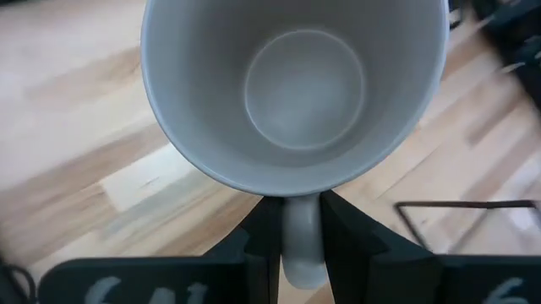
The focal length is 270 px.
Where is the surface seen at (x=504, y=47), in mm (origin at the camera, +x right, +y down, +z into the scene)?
(496, -230, 582)

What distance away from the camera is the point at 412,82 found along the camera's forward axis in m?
0.086

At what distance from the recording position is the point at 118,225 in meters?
0.306

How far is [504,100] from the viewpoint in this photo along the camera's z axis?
57.1cm

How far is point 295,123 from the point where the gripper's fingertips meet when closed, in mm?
36

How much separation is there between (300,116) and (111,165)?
28.0 cm

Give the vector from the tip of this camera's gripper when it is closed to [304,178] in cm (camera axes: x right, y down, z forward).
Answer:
(0.0, -1.2, -2.4)

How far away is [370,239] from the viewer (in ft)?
0.215

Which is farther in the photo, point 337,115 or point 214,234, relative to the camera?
point 214,234

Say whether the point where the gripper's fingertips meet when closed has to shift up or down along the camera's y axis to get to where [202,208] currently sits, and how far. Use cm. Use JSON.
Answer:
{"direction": "down", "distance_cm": 4.7}

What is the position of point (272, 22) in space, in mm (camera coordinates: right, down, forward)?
(0, -58, 119)

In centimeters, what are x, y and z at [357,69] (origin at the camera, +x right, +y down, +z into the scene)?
(3.6, -3.6, 11.6)

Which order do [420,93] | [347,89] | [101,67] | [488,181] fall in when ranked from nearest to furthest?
[420,93], [347,89], [101,67], [488,181]

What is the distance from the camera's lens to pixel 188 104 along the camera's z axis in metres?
0.100

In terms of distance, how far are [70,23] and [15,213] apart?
0.752ft

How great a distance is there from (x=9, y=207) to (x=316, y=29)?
0.348 m

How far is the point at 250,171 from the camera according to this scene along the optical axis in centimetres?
9.2

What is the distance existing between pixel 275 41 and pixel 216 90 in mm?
37

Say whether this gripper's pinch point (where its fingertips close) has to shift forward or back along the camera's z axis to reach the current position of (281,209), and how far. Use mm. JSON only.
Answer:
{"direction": "back", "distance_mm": 19}

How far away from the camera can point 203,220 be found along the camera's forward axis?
1.101 feet

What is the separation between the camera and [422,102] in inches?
3.07

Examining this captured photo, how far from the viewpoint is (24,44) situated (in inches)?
12.30

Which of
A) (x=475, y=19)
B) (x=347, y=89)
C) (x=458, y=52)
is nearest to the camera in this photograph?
(x=347, y=89)

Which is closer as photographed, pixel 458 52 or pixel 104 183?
pixel 104 183

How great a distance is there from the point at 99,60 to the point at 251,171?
1.123ft

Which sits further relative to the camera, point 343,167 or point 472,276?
point 343,167
